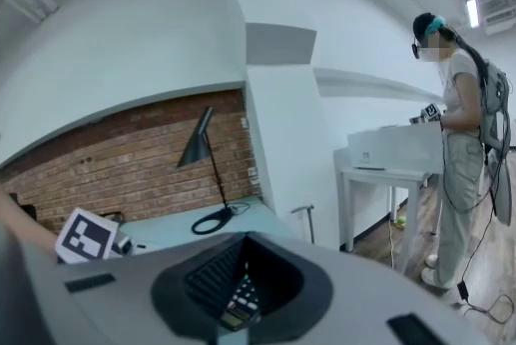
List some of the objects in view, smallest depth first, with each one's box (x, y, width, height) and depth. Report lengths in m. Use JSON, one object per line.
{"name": "white table", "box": [119, 197, 176, 57], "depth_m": 0.557}
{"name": "black desk lamp", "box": [178, 107, 56, 128], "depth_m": 0.565}

